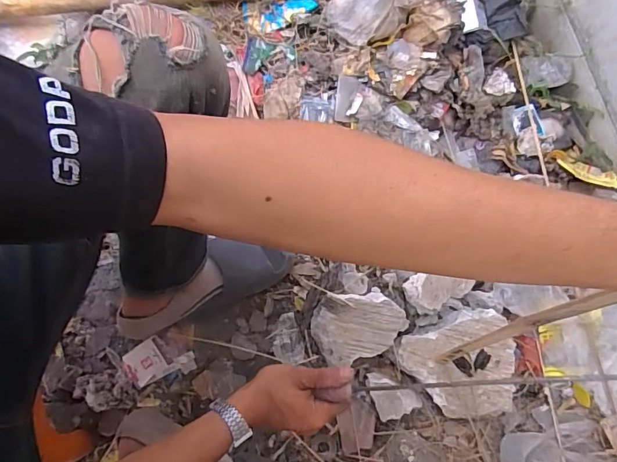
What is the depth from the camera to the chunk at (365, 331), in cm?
79.0
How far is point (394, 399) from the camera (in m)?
0.771
